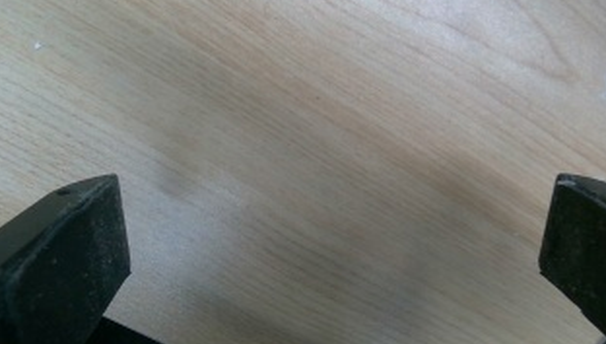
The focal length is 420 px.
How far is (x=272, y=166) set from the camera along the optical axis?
11.0 centimetres

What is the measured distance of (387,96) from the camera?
0.11 m

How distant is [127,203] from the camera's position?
0.372 ft

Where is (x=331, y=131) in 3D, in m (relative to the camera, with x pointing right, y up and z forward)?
(0.007, 0.010, 0.108)

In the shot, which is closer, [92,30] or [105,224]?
[105,224]

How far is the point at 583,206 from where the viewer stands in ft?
0.23

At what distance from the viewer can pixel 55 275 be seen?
0.208 feet

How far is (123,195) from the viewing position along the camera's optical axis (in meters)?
0.11

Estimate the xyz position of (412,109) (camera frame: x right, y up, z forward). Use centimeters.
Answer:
(2.8, 1.6, 10.7)

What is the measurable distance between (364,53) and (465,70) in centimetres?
2.6

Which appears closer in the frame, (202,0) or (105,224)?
(105,224)

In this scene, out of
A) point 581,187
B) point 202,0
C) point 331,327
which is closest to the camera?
point 581,187

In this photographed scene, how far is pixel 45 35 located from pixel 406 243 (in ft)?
0.35

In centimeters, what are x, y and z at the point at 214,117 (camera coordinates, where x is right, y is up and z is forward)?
(-2.2, 1.4, 10.7)

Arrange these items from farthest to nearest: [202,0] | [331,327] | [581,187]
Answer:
1. [331,327]
2. [202,0]
3. [581,187]

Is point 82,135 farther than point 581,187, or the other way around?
point 82,135

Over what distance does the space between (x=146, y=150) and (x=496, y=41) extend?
0.09 metres

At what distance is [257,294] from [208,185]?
3.5 cm

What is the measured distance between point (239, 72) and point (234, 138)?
0.054ft

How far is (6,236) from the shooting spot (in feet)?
0.20

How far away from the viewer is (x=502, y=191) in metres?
0.11

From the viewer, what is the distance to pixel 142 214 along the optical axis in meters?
0.11
